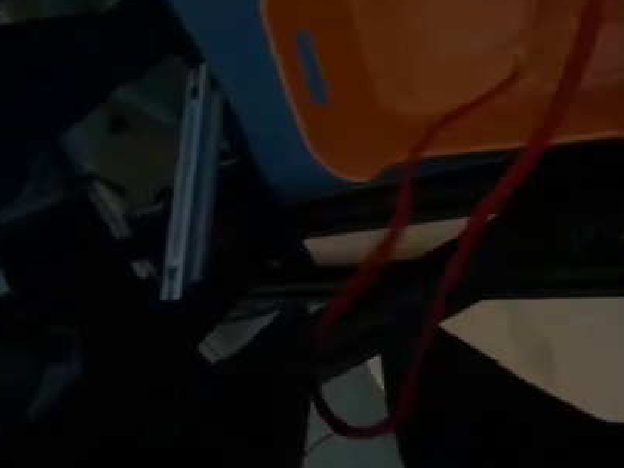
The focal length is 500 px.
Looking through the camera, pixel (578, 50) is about 20.0 centimeters away.
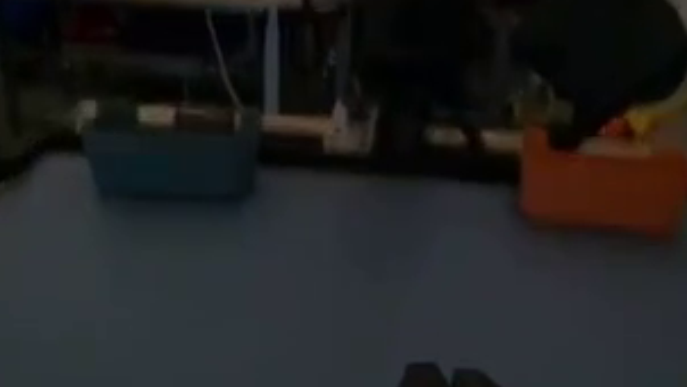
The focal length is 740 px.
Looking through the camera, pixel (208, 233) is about 60.9 centimeters away.
